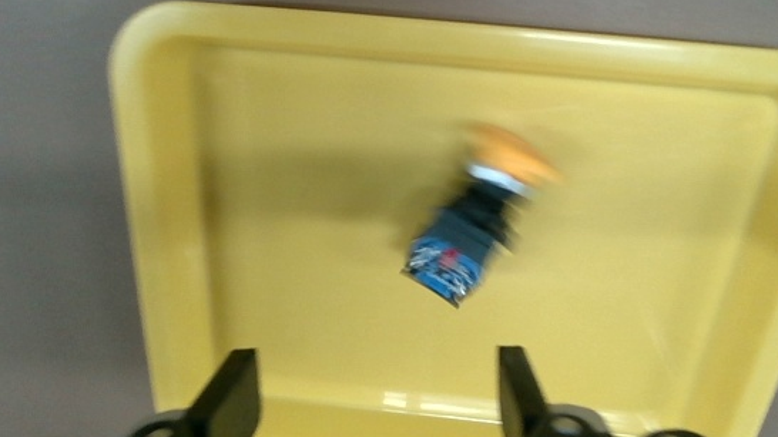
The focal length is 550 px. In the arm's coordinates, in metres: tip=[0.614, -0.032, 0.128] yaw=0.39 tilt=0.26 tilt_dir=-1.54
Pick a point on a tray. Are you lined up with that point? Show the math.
Tray: at (291, 140)
Where the gripper would land: (413, 195)
Error right in the picture: about -0.061 m
Error up in the picture: about 0.028 m
Picture right, in the arm's axes = (cos(yaw), sin(yaw)) = (cos(0.39), sin(0.39)) = (0.925, 0.380)
Picture up, in the arm's axes = (-sin(yaw), cos(yaw)) = (-0.380, 0.925)
Move = error right * picture right + error up * picture up = -0.061 * (0.925, 0.380) + 0.028 * (-0.380, 0.925) = (-0.067, 0.003) m
Goal = tip + move = (0.614, -0.032) + (-0.067, 0.003) = (0.547, -0.029) m
Length of the move = sqrt((-0.067)^2 + 0.003^2) = 0.067 m
Lined up (within 0.02 m)? 0.067 >= 0.02, so no
